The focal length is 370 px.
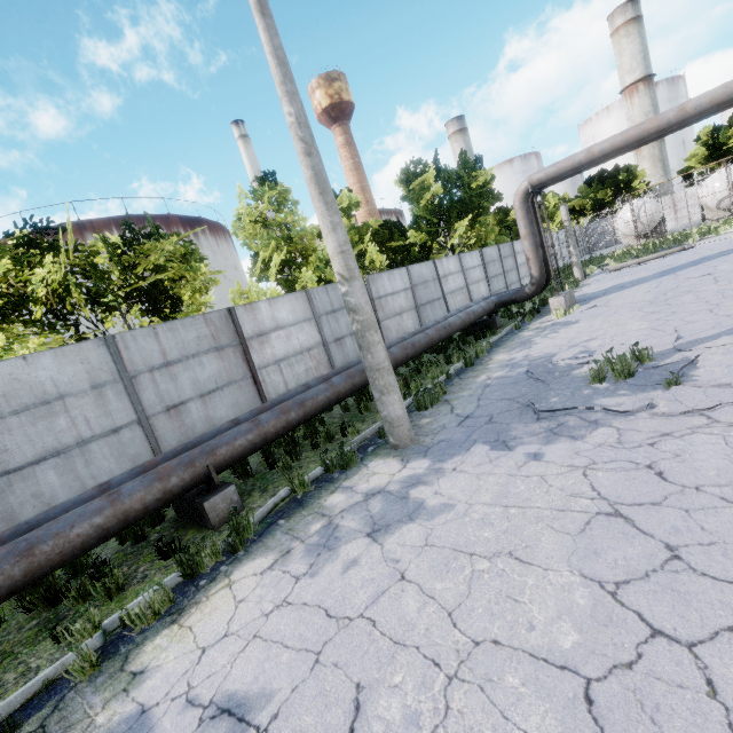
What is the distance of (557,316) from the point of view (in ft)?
43.9

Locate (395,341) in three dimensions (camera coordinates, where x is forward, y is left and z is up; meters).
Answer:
(11.83, -0.94, 0.79)

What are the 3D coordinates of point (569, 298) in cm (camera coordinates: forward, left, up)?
(1494, -829, 278)

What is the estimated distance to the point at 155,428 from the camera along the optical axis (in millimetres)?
8109

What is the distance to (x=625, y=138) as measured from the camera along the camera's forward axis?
38.7ft

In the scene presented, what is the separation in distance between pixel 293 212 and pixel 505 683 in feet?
50.4

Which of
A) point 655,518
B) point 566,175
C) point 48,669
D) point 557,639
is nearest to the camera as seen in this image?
point 557,639

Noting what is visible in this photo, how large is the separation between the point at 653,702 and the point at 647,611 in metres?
0.63

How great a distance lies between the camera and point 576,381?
23.0 feet

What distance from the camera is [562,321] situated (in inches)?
504

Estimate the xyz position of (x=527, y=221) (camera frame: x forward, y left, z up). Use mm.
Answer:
(14312, -6284, 5658)

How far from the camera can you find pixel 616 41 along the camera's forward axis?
73500 mm

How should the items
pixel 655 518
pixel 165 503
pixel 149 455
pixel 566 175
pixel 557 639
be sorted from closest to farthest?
pixel 557 639 → pixel 655 518 → pixel 165 503 → pixel 149 455 → pixel 566 175

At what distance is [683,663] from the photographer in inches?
87.6

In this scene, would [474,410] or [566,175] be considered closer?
[474,410]

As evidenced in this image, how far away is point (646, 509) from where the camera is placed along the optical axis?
3.48 m

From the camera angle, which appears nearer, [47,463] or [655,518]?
[655,518]

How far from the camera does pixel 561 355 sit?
887 centimetres

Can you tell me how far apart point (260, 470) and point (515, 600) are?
612 centimetres

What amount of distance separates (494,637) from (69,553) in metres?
5.02

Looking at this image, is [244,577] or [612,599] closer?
[612,599]

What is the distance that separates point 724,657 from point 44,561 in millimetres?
6409

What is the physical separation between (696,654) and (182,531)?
6608 millimetres
